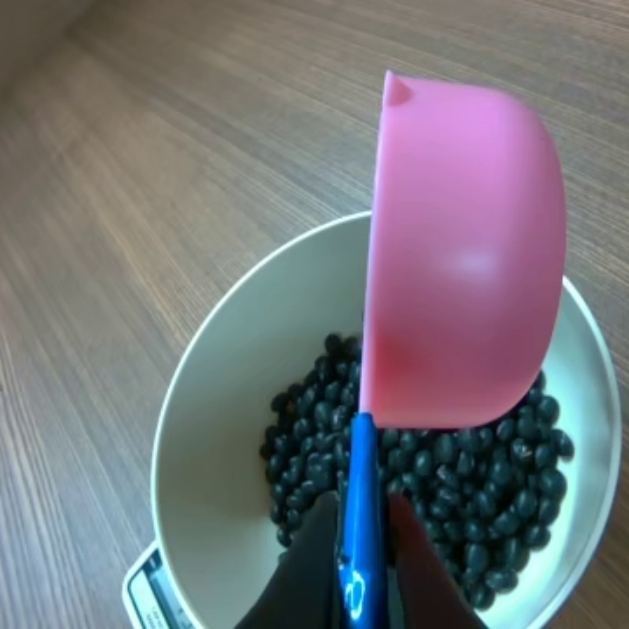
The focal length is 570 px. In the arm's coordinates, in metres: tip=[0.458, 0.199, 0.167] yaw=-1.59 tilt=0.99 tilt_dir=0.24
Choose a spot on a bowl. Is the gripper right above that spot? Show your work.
Bowl: at (294, 303)
Going straight down, the gripper lands at: (498, 578)
Error right in the picture ≈ -0.073 m
Error up in the picture ≈ 0.111 m
Picture right, in the arm's axes = (cos(yaw), sin(yaw)) = (cos(-1.59), sin(-1.59)) = (-0.019, -1.000)
Picture up, in the arm's axes = (-sin(yaw), cos(yaw)) = (1.000, -0.019)
Move = error right × picture right + error up × picture up = -0.073 × (-0.019, -1.000) + 0.111 × (1.000, -0.019) = (0.112, 0.071) m
Goal = tip + move = (0.458, 0.199) + (0.112, 0.071) = (0.570, 0.270) m
Length of the move = √(0.112² + 0.071²) = 0.133 m
Lined up (within 0.02 m)? 0.133 ≥ 0.02, so no
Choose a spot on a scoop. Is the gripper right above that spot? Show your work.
Scoop: at (465, 268)
Going straight down, the gripper lands at: (498, 578)
Error right in the picture ≈ 0.023 m, ignoring height (the point only appears left of the landing spot because of the viewpoint)
Error up in the picture ≈ 0.038 m
Picture right, in the arm's axes = (cos(yaw), sin(yaw)) = (cos(-1.59), sin(-1.59)) = (-0.019, -1.000)
Picture up, in the arm's axes = (-sin(yaw), cos(yaw)) = (1.000, -0.019)
Move = error right × picture right + error up × picture up = 0.023 × (-0.019, -1.000) + 0.038 × (1.000, -0.019) = (0.038, -0.024) m
Goal = tip + move = (0.458, 0.199) + (0.038, -0.024) = (0.496, 0.175) m
Length of the move = √(0.038² + (-0.024)²) = 0.045 m
Lined up (within 0.02 m)? 0.045 ≥ 0.02, so no
